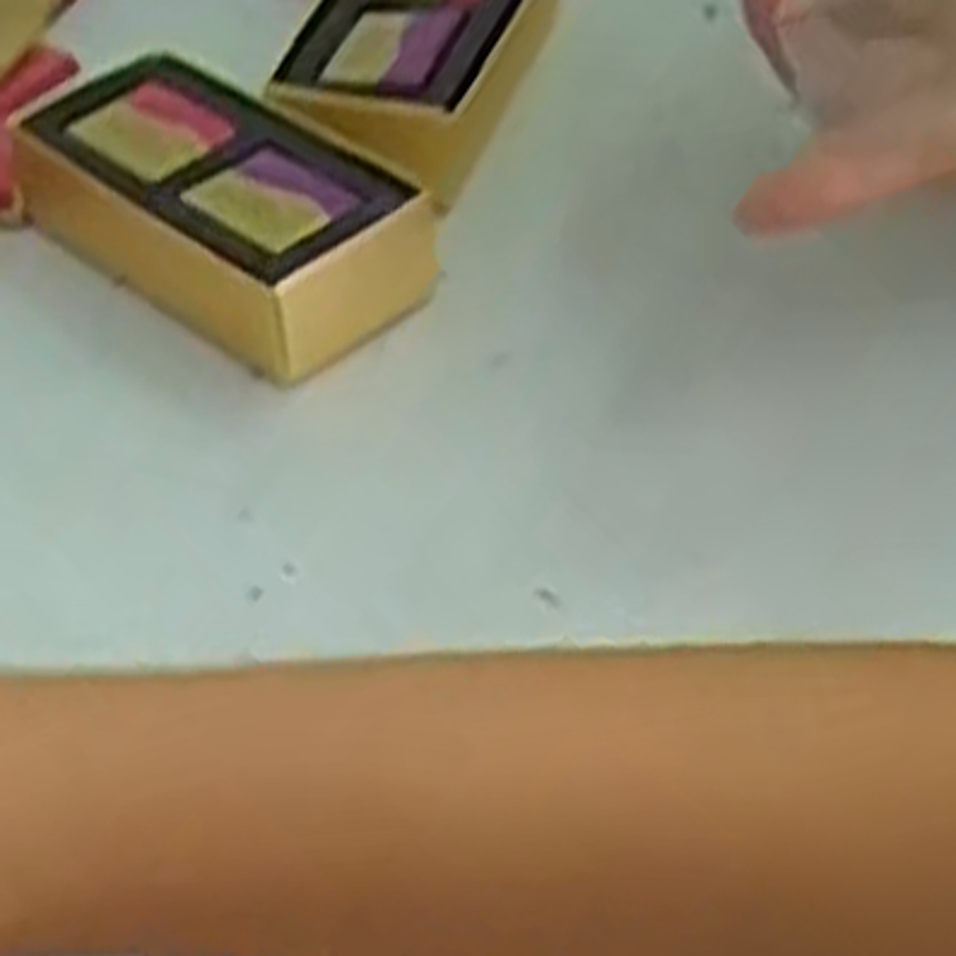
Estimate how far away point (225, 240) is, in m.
0.478
